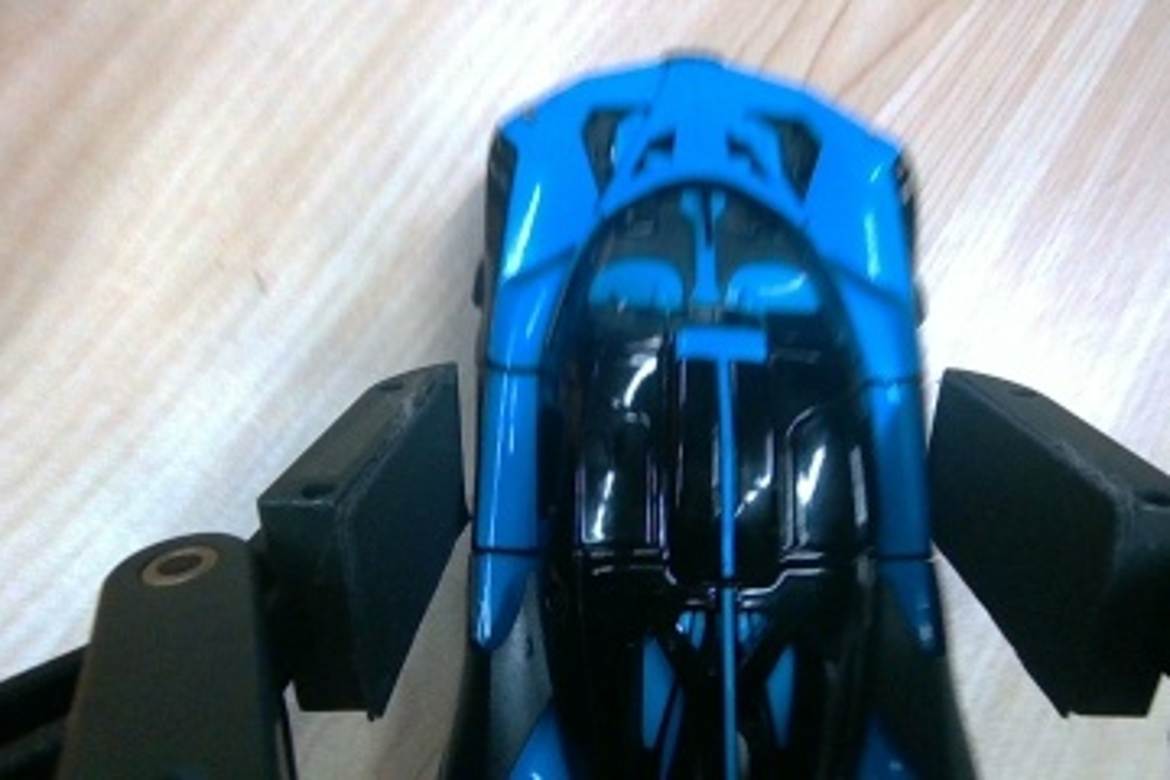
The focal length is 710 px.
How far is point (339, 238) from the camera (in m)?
0.129
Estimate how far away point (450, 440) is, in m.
0.090
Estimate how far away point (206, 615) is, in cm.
5.7
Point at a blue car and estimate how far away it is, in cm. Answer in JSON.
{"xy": [703, 622], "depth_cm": 7.3}
